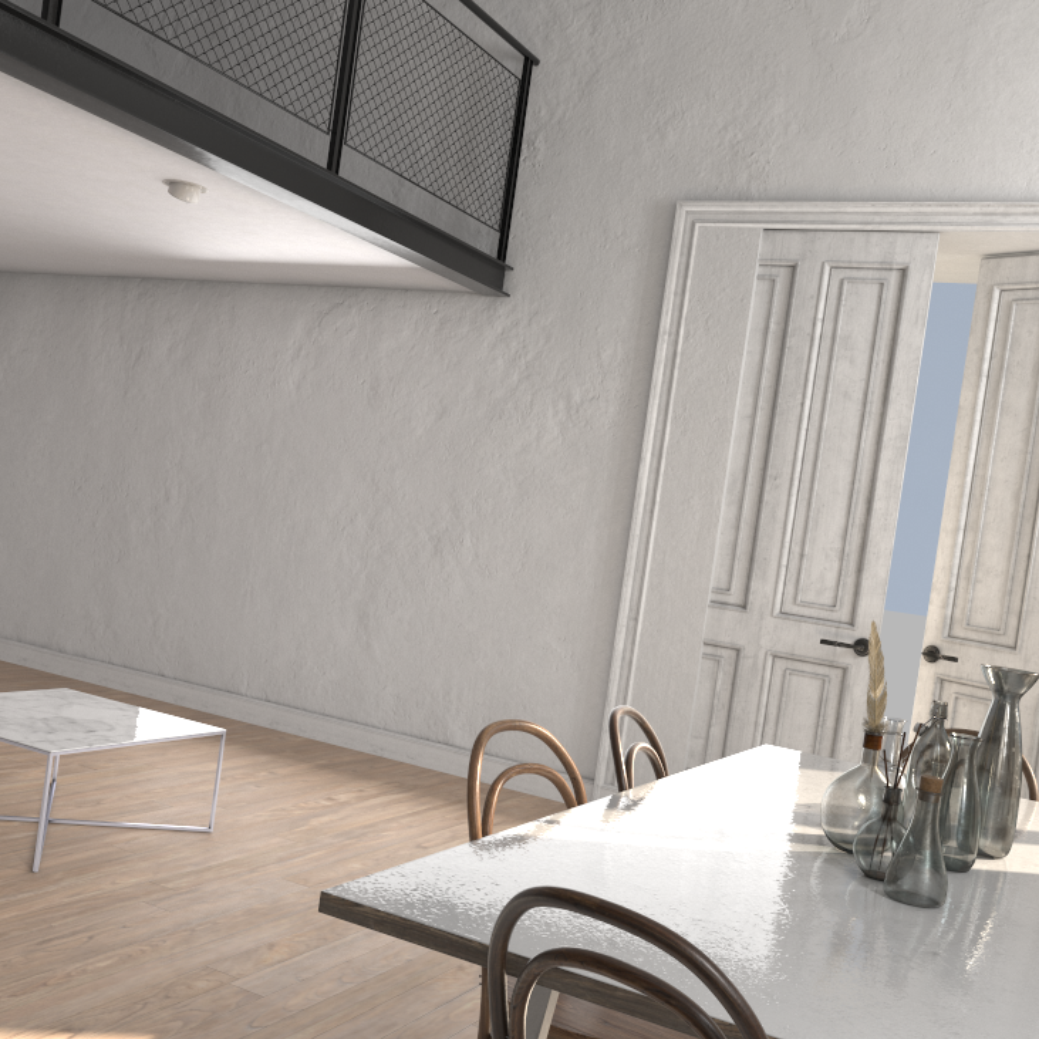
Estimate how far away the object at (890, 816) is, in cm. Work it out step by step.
Endpoints: (922, 728), (859, 869)
True size: about 27.6 cm
Apparent size = sqrt((922 - 859)^2 + (869 - 728)^2) = 154 px
Focal length: about 1260 px
Distance = focal length * true size / apparent size = 1260 * 27.6 / 154 = 225.8 cm
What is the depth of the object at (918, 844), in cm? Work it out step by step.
Endpoints: (927, 774), (912, 905)
True size: about 22.3 cm
Apparent size = sqrt((927 - 912)^2 + (905 - 774)^2) = 132 px
Distance = focal length * true size / apparent size = 1260 * 22.3 / 132 = 212.9 cm
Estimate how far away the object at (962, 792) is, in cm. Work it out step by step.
Endpoints: (960, 730), (959, 872)
True size: about 27.2 cm
Apparent size = sqrt((960 - 959)^2 + (872 - 730)^2) = 142 px
Distance = focal length * true size / apparent size = 1260 * 27.2 / 142 = 241.4 cm
